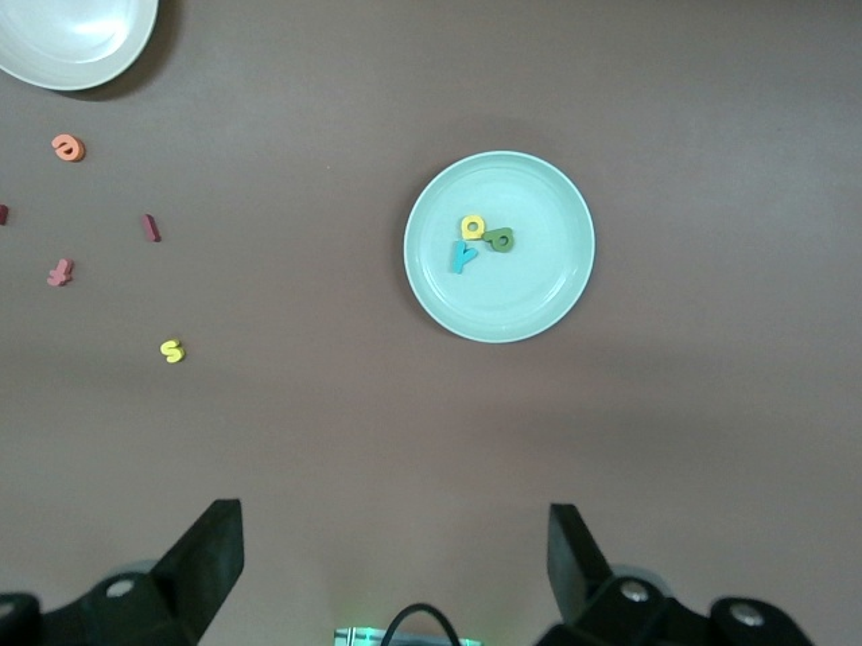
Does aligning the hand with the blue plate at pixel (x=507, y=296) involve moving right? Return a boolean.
true
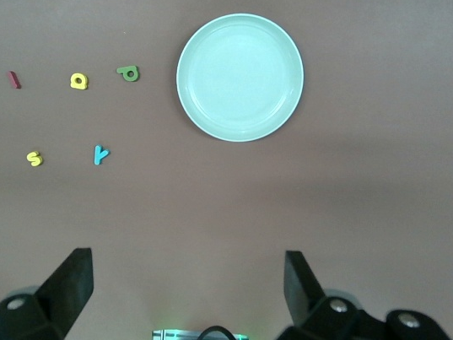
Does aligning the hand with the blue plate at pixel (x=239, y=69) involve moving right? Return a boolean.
true
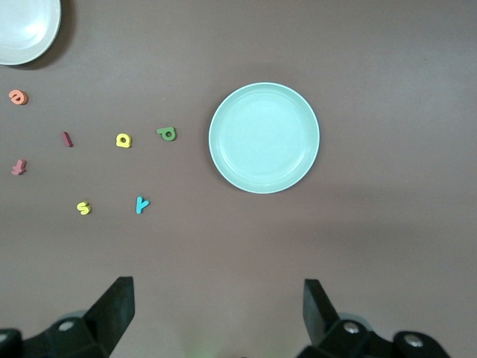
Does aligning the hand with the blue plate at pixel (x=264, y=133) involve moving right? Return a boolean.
true
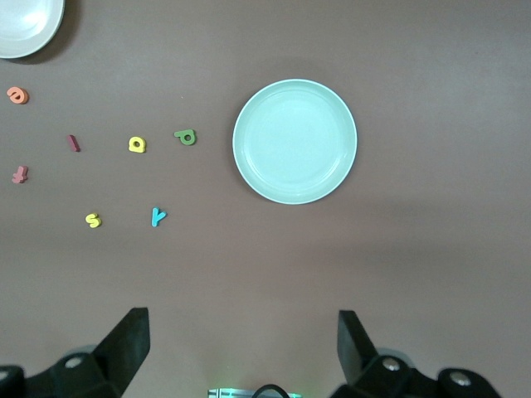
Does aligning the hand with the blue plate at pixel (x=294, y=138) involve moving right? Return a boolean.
true
